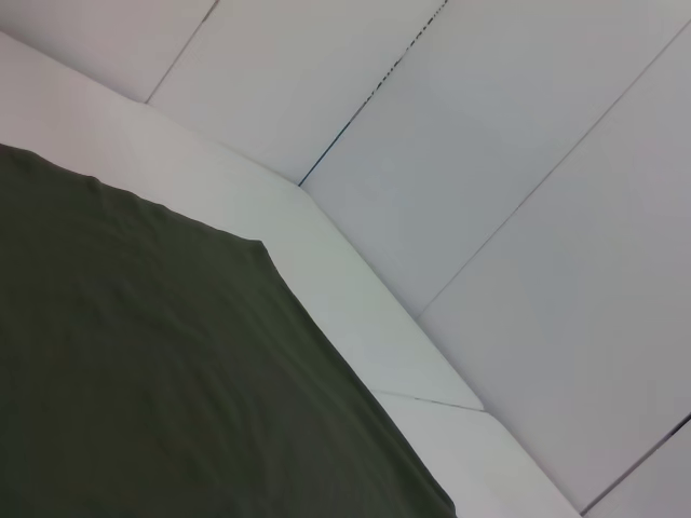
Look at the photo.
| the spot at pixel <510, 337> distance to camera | 39.7 in |
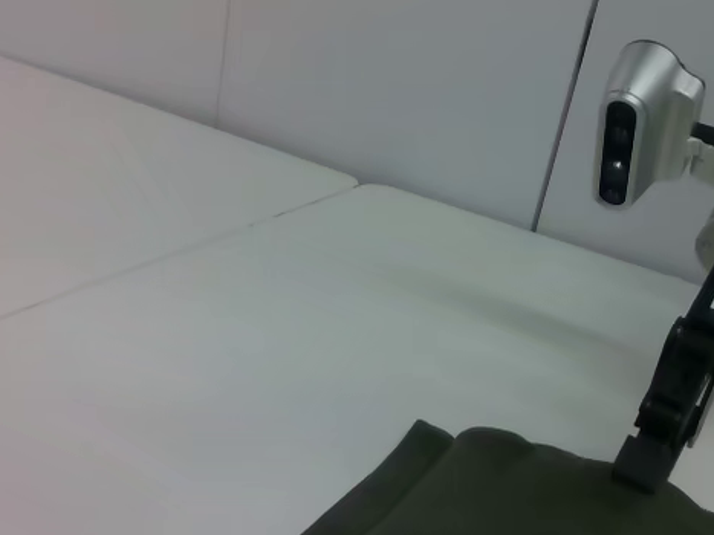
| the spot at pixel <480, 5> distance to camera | 35.0 in |
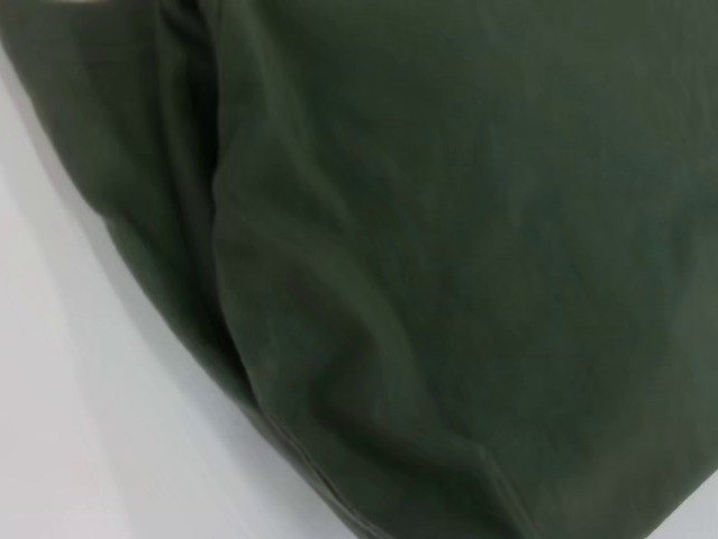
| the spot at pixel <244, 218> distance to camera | 8.2 in |
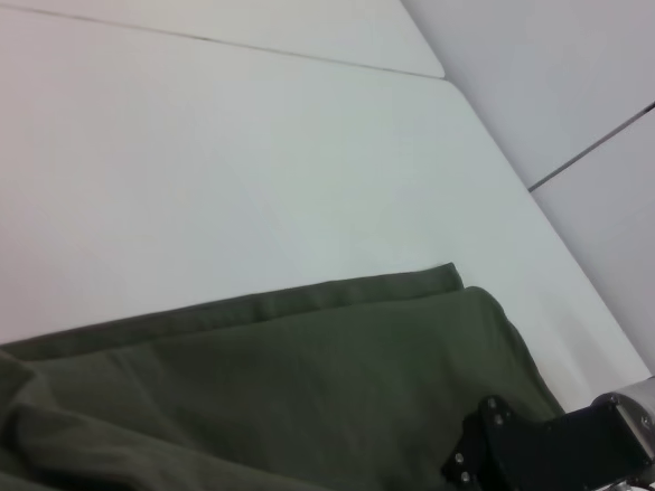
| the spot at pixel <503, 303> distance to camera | 25.6 in |
